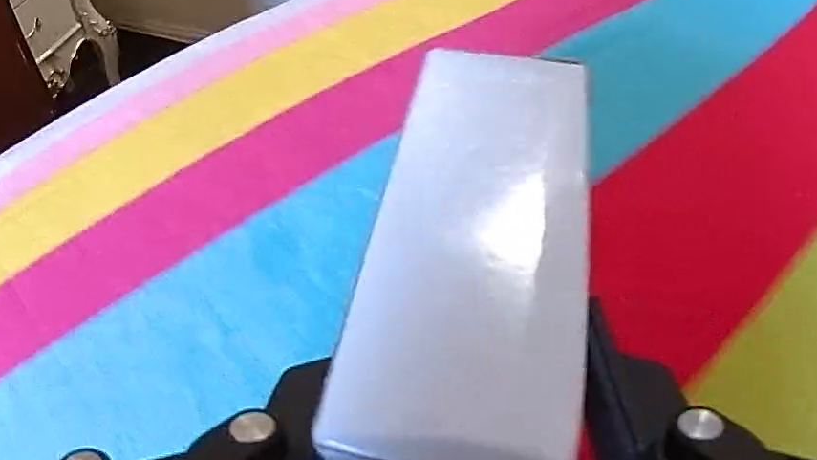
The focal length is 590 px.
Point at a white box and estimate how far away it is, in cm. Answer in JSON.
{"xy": [481, 270], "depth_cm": 8.8}
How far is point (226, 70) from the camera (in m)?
0.245
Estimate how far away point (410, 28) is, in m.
0.261
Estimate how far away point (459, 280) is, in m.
0.086
